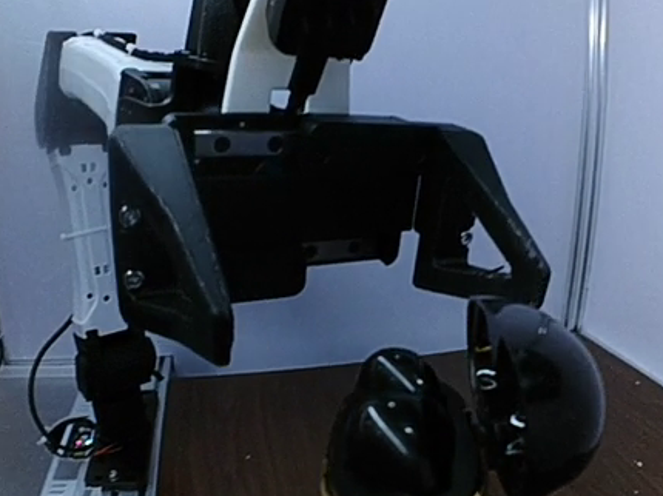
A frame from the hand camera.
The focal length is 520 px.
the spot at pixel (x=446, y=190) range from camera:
0.193 m.
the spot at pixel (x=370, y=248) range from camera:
0.218 m.
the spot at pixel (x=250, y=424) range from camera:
0.618 m.
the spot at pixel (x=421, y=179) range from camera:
0.208 m.
